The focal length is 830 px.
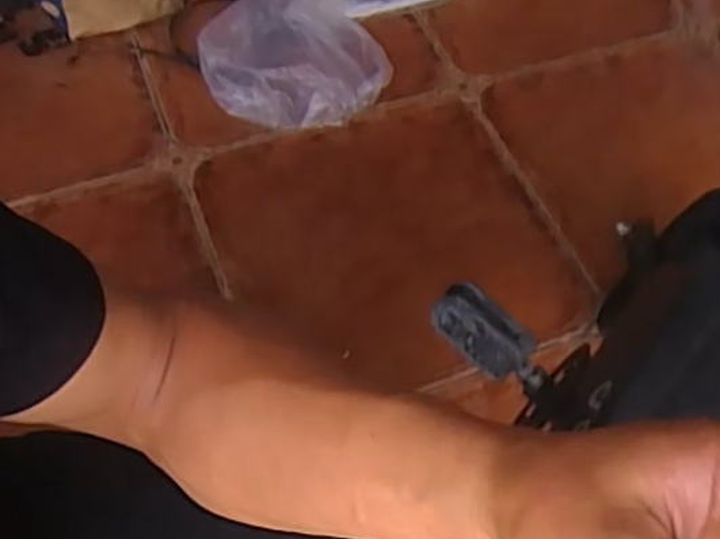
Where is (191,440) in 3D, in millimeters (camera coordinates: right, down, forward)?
(-73, 75, 370)

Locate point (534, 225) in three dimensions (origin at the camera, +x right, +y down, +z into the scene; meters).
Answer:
(0.265, -0.067, 1.253)

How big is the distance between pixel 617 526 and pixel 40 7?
133.0 centimetres

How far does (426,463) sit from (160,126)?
110.0cm

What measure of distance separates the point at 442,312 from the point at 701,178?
0.814 m

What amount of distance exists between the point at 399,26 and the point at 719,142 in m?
0.581

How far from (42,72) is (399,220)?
610mm

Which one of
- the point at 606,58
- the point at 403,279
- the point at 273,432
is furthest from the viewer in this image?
the point at 606,58

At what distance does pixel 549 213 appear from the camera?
4.214ft

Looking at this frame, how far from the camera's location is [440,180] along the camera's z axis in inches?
50.00

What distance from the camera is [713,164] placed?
135.1 cm

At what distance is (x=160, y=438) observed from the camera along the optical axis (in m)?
0.379

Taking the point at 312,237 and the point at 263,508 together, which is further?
the point at 312,237

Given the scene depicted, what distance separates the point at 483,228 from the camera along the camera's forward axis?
1.242m

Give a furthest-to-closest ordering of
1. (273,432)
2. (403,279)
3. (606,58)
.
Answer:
(606,58) → (403,279) → (273,432)

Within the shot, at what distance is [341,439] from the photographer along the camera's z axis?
32.6 cm

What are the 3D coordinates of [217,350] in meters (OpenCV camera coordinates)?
(-0.062, 0.035, 0.369)

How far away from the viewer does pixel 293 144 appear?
4.267 ft

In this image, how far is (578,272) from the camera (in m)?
1.206

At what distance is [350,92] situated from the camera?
4.257ft

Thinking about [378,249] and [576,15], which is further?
[576,15]

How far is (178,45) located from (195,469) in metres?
1.090

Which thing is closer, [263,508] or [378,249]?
[263,508]
